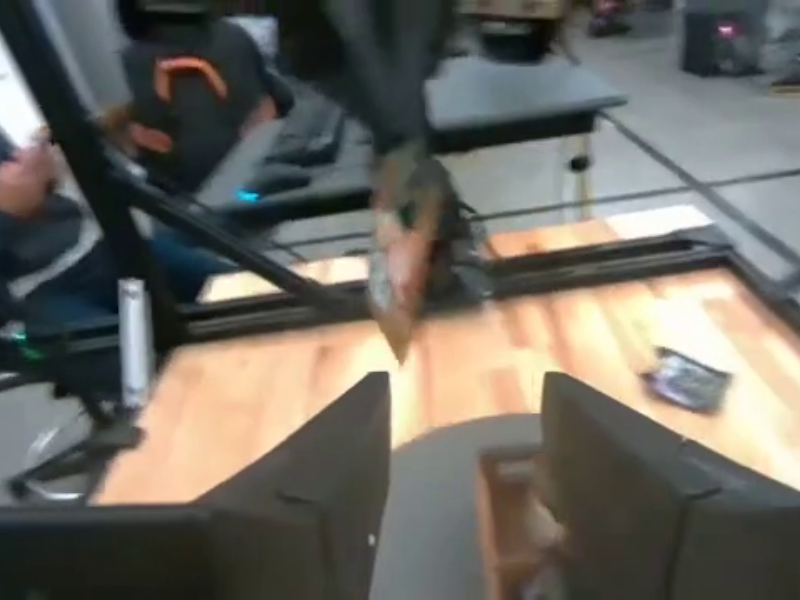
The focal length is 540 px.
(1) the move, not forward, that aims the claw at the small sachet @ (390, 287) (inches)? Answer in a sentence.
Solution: Go 0.8 inches left and 0.0 inches up.
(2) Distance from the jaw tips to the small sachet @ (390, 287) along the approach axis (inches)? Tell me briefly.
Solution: Something like 2.6 inches.
